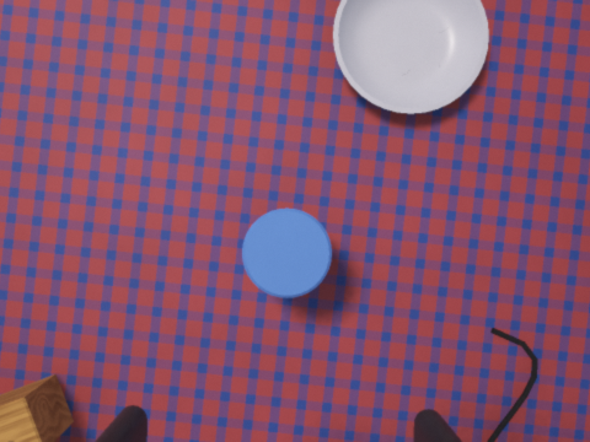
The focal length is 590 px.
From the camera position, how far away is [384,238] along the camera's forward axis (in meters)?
0.365

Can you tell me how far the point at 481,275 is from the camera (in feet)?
1.207

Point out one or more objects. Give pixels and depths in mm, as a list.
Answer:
- bowl (411, 50): 361 mm
- block (10, 416): 308 mm
- cylinder (287, 253): 297 mm

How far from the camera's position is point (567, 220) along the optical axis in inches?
14.58

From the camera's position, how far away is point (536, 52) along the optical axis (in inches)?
14.52

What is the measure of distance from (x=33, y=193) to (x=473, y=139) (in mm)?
274

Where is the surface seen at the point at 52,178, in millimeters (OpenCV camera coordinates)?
(-149, -26, 356)

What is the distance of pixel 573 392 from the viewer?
0.371 m

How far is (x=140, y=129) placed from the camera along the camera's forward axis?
1.174ft

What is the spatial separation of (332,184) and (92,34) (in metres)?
0.174

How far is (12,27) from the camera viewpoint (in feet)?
1.162

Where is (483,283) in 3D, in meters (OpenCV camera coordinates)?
(0.117, 0.039, 0.368)

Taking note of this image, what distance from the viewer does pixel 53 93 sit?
355mm

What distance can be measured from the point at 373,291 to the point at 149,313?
13.9 centimetres

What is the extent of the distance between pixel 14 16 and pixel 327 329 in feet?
0.894
